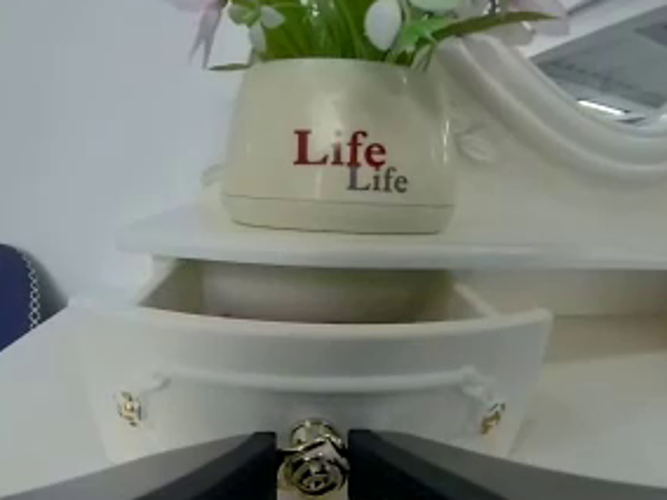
**Camera distance of the flower pot? Roughly is fine.**
From where the picture was taken, the flower pot is about 6 in away.

**Camera distance of the drawer at (174, 372)? Roughly is fine.**
From where the picture was taken, the drawer at (174, 372) is about 4 in away.

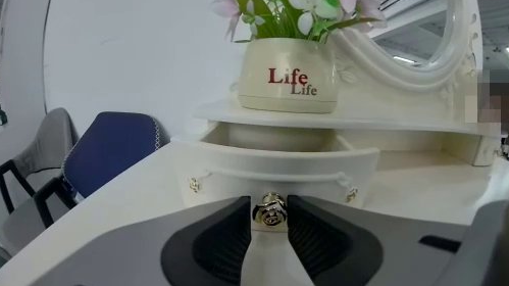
**Camera distance of the flower pot? Roughly is fine.**
From where the picture was taken, the flower pot is about 6 in away.

